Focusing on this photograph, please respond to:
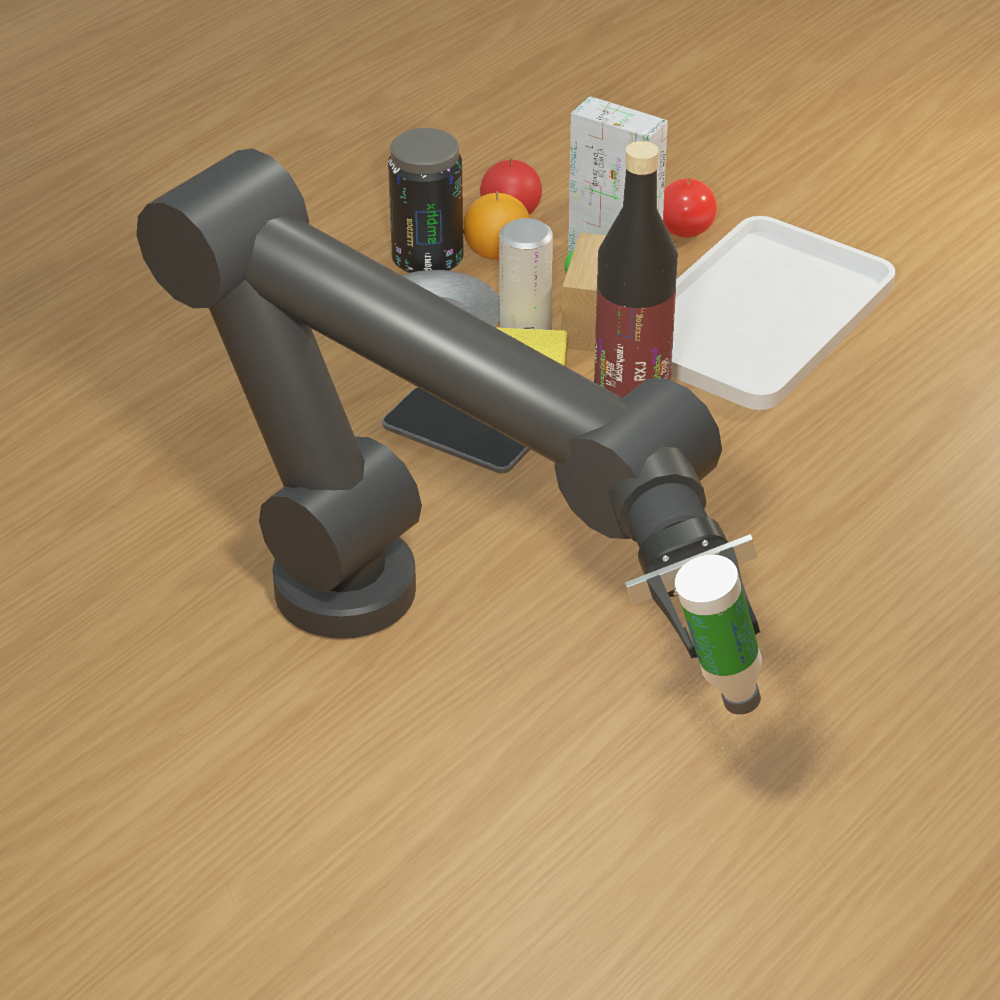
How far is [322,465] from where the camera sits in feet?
6.686

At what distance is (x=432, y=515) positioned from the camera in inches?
88.19

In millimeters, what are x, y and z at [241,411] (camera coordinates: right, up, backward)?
(-258, 88, -2362)

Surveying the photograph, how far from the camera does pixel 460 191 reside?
2.494 m

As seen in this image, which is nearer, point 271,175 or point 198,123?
point 271,175

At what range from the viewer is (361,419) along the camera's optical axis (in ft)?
7.715

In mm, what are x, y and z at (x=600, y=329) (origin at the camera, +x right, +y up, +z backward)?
(97, 164, -2281)

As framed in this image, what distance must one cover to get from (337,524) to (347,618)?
0.102m

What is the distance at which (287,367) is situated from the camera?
200.3cm

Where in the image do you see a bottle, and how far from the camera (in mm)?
[636,284], 2221 mm

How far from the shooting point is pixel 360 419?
92.58 inches

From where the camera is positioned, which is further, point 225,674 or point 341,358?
point 341,358

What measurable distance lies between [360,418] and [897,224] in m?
0.672

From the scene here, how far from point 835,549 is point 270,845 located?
2.023 feet

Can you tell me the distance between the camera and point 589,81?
2.848 meters

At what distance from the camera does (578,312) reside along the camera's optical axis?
2407mm

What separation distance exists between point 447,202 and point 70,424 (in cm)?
46.0

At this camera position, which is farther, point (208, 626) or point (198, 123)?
point (198, 123)
